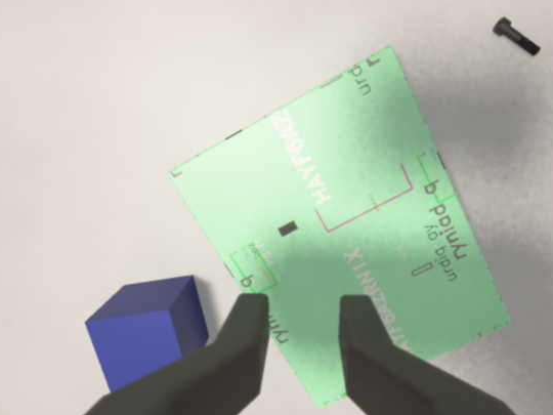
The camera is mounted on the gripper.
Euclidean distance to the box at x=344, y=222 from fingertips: 5.3 centimetres
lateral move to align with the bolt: 8.4 centimetres right
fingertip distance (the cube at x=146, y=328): 7.6 centimetres
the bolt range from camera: 14.9 centimetres
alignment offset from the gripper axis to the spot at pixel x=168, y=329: 5.5 centimetres left; 2.6 centimetres down
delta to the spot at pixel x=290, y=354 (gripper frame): 0.7 centimetres left; 4.7 centimetres down; 4.6 centimetres forward
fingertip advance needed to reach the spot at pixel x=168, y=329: 3.3 centimetres
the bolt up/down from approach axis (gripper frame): 8.7 centimetres up
